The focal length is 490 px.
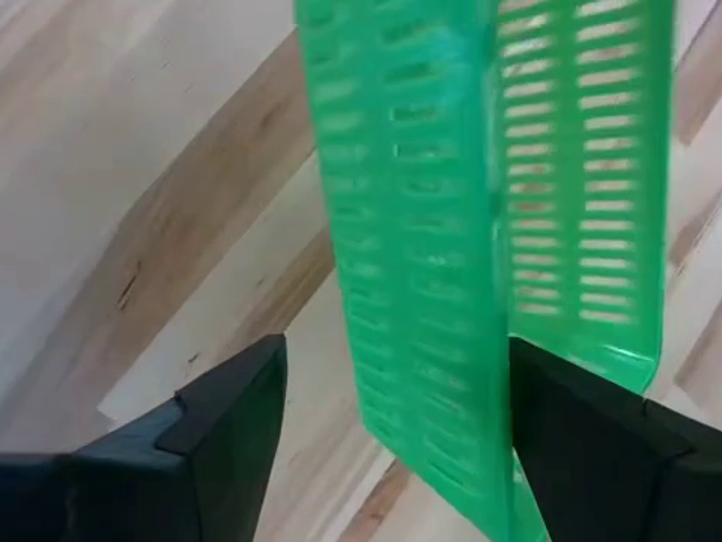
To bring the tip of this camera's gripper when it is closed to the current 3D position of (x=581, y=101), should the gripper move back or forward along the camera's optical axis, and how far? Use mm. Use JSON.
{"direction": "forward", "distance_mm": 64}

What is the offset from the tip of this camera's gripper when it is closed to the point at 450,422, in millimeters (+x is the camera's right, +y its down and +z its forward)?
(12, 16, 5)

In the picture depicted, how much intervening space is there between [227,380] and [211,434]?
1.8 cm

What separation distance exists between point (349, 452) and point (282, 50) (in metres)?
0.20

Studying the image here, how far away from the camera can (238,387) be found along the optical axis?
0.251 ft

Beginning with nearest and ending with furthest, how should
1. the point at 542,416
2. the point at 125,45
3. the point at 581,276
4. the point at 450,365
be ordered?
the point at 542,416
the point at 450,365
the point at 581,276
the point at 125,45

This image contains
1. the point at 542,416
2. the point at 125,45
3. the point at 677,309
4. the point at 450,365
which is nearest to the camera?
the point at 542,416

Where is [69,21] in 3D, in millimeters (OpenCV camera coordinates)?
(-122, -105, 203)

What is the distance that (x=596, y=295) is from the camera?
0.614 feet

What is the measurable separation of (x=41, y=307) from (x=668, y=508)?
0.22 metres

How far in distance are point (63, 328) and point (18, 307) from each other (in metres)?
0.02

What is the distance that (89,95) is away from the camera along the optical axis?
0.21m

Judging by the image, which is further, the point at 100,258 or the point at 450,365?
the point at 100,258

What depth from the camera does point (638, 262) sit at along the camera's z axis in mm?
176

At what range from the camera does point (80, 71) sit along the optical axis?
0.670ft

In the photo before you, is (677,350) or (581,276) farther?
(677,350)

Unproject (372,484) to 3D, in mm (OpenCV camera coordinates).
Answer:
(6, 111, 252)

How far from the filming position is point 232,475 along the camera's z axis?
7.0 centimetres

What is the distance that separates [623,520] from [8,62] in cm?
25.2

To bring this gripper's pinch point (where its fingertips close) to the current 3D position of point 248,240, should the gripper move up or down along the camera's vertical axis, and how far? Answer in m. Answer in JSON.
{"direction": "up", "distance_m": 0.034}

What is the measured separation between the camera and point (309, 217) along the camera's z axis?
9.35 inches

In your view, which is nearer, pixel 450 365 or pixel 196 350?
pixel 450 365

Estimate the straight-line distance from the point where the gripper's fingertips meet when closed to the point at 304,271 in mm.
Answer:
135

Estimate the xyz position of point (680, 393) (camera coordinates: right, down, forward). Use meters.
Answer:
(0.210, 0.081, 0.318)

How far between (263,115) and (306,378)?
128 mm

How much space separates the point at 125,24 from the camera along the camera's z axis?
20.9 cm

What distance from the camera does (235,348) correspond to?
0.23 metres
